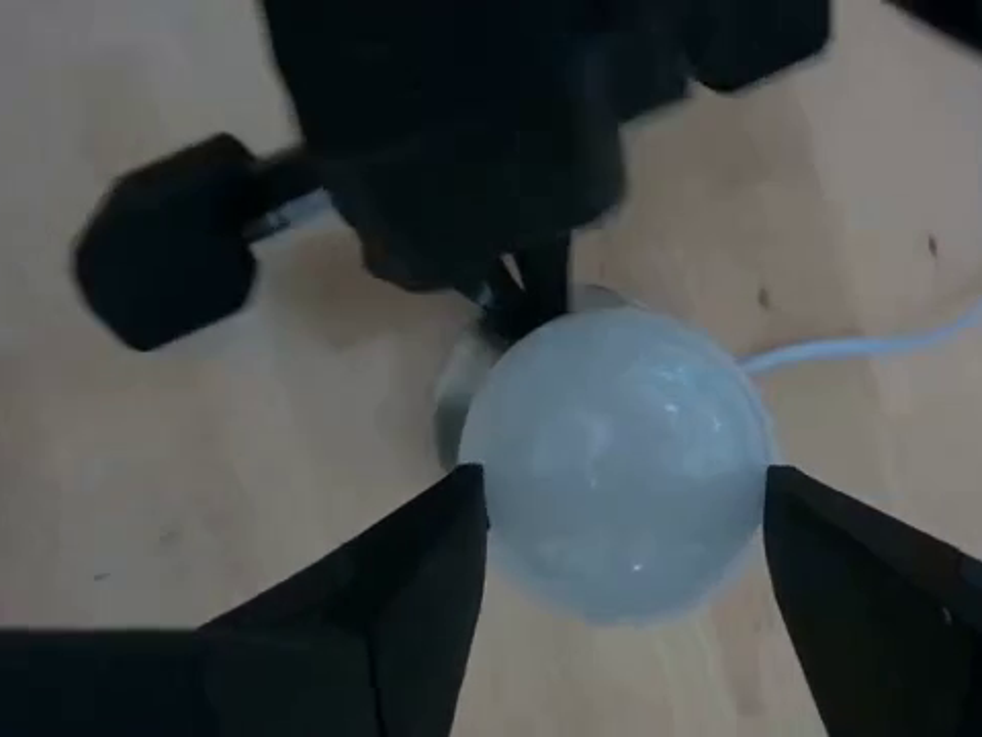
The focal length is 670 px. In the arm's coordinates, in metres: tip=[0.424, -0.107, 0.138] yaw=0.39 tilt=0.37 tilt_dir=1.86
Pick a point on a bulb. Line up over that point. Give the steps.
Bulb: pixel (612, 461)
Where the gripper would land: (619, 484)
Gap right in the image ≈ -0.002 m
Gap up in the image ≈ 0.004 m
Image right, in the arm's axes = (cos(yaw), sin(yaw)) = (cos(0.39), sin(0.39)) = (0.925, 0.380)
Image up, in the arm's axes = (-sin(yaw), cos(yaw)) = (-0.380, 0.925)
Move = gap right × image right + gap up × image up = -0.002 × (0.925, 0.380) + 0.004 × (-0.380, 0.925) = (-0.003, 0.003) m
Goal = tip + move = (0.424, -0.107) + (-0.003, 0.003) = (0.421, -0.104) m
Distance to move = √((-0.003)² + 0.003²) = 0.004 m
Lined up before moving (within 0.02 m)? 0.004 < 0.02, so yes
